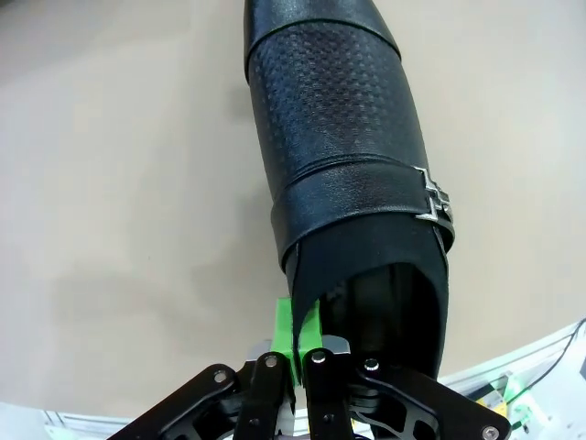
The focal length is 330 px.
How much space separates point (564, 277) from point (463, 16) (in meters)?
0.25

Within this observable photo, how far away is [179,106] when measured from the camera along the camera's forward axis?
18.0 cm

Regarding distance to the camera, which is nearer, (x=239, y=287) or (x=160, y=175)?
(x=160, y=175)

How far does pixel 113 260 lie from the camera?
20.2cm

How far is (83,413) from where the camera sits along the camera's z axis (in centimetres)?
23.8

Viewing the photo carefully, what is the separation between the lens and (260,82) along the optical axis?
0.13 m

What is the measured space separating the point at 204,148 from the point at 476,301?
231 millimetres

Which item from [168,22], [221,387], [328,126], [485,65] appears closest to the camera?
[221,387]

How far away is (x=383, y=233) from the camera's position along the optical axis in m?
0.10

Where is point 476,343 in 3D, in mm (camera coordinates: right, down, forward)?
(160, 103, 249)

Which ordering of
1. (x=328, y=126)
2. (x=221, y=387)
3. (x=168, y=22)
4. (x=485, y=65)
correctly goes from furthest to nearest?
(x=485, y=65)
(x=168, y=22)
(x=328, y=126)
(x=221, y=387)

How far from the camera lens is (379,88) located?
0.407 feet

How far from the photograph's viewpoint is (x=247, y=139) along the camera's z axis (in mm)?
190

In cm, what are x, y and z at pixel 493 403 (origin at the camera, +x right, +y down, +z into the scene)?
(31.7, 28.1, 40.7)

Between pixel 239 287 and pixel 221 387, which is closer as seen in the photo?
pixel 221 387

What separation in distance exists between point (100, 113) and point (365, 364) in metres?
0.20

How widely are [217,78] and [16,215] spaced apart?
178mm

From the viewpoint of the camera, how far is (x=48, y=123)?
0.565 feet

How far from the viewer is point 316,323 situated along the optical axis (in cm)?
12.4

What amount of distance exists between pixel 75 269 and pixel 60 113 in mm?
108

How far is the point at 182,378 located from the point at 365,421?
18.2cm

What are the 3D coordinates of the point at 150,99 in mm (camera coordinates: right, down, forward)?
(-85, -75, 177)

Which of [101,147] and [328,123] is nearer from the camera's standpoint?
[328,123]
